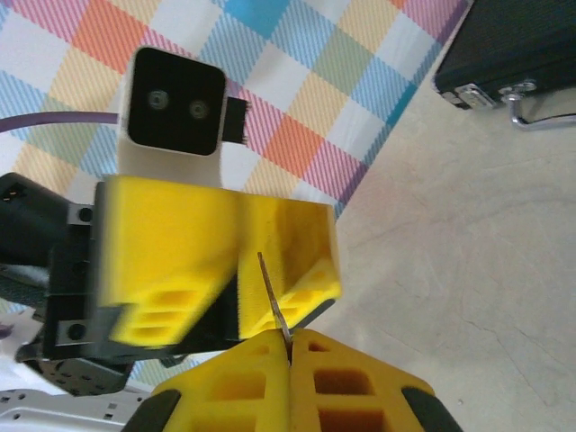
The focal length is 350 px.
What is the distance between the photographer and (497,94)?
0.364 meters

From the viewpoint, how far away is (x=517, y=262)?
28.8 centimetres

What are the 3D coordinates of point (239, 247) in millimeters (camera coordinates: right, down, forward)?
(-10, 7, 82)

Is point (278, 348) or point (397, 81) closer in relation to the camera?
point (278, 348)

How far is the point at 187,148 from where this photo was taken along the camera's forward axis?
6.39 inches

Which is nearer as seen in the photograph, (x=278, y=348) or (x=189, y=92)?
(x=278, y=348)

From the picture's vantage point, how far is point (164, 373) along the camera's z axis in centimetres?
70.5

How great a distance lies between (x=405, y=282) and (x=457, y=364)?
0.116m

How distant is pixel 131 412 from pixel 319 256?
37.2cm

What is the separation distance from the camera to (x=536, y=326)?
9.93 inches

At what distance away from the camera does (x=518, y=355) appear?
253 mm

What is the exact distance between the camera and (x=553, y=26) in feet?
0.934

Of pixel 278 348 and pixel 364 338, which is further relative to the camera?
pixel 364 338

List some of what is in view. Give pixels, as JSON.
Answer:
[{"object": "key", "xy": [273, 301]}]

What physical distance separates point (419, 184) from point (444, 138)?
0.069m

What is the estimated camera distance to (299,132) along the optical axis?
2.150ft

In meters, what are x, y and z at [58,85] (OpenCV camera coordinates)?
(-0.360, -0.210, 0.559)
